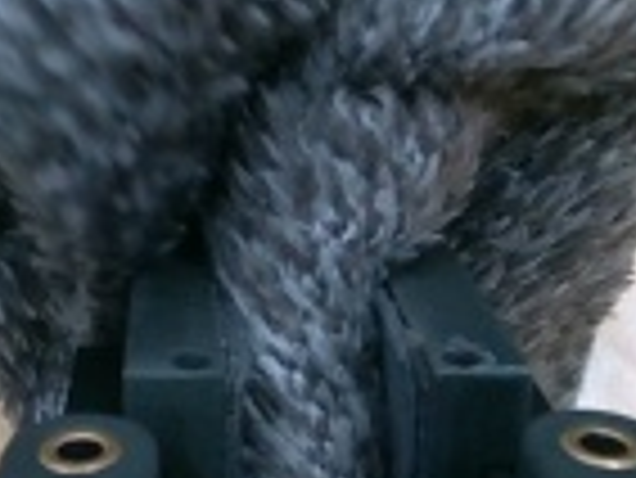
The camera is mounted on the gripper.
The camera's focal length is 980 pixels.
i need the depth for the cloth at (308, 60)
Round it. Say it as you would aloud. nine centimetres
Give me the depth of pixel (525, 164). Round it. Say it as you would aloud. ten centimetres
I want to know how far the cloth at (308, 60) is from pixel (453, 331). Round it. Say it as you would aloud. three centimetres
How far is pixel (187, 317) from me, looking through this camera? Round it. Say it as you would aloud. eight centimetres
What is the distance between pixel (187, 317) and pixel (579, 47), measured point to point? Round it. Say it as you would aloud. four centimetres
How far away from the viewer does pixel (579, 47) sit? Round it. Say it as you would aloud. nine centimetres
